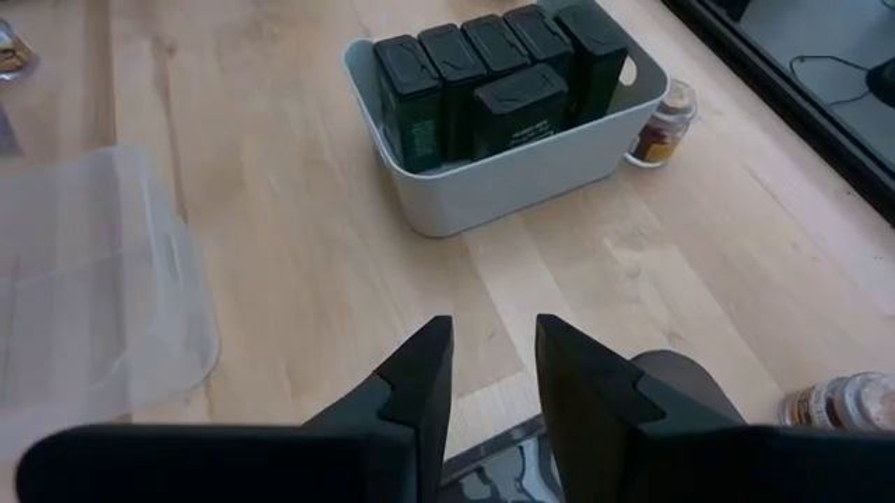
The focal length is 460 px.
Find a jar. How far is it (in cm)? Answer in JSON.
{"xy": [653, 146], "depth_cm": 34.2}
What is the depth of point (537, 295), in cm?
31.0
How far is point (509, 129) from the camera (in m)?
0.289
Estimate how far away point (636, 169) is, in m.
0.362
